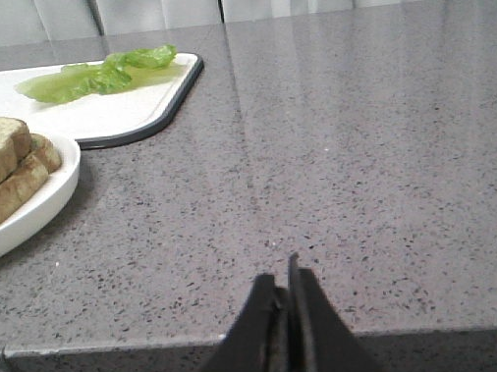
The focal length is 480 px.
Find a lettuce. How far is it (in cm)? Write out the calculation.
Pixel: (76, 80)
Opposite edges: (26, 95), (174, 57)
Apparent size = √((174 - 26)² + (95 - 57)²) = 153 px
Physical size ≈ 14.7 cm
Depth = focal length · physical size / apparent size = 480 · 14.7 / 153 = 46.1 cm
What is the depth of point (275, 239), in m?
0.255
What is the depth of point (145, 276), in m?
0.241
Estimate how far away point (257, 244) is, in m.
0.253
